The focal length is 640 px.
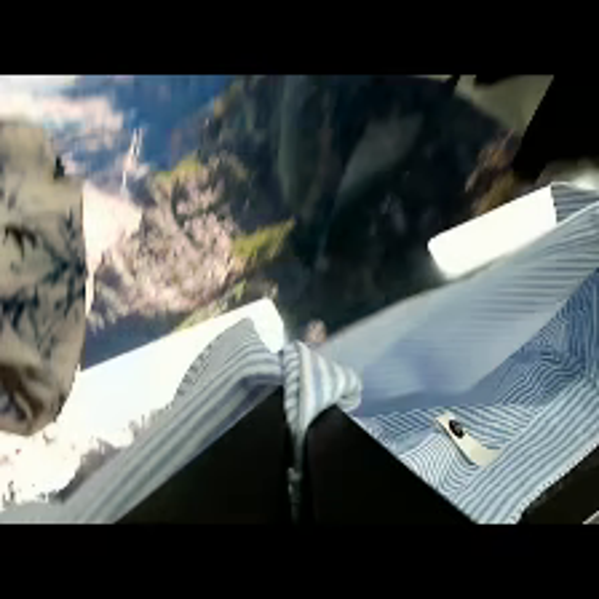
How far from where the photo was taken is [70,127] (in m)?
0.770

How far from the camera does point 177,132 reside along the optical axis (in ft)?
2.654

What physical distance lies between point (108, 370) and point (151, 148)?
11.65 inches

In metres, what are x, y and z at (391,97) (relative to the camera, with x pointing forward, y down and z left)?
(0.940, -0.311, -0.164)

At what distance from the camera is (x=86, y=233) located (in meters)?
0.712

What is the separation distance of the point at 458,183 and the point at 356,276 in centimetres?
24.0

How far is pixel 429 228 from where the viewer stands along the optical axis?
850mm

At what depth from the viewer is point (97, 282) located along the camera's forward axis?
0.691 meters

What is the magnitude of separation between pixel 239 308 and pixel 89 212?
7.93 inches

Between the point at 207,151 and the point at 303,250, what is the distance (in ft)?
0.581

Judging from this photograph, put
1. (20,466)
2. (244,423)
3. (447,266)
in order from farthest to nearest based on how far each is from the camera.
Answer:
1. (447,266)
2. (20,466)
3. (244,423)

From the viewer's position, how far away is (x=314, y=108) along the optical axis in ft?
2.916

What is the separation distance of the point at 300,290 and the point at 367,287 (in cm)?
8.6

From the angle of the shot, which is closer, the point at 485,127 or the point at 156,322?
the point at 156,322

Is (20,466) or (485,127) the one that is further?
(485,127)

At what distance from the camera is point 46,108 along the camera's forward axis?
0.773 metres

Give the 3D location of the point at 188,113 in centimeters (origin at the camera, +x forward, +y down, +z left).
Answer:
(82.5, -25.3, 11.7)

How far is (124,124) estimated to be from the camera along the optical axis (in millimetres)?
792

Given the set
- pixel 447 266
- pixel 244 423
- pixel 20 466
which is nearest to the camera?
pixel 244 423

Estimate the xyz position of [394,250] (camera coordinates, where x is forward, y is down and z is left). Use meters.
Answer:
(0.819, -0.077, -0.146)

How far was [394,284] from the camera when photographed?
794 millimetres

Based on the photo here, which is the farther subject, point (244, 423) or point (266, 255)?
point (266, 255)

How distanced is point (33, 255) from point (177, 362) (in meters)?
0.179
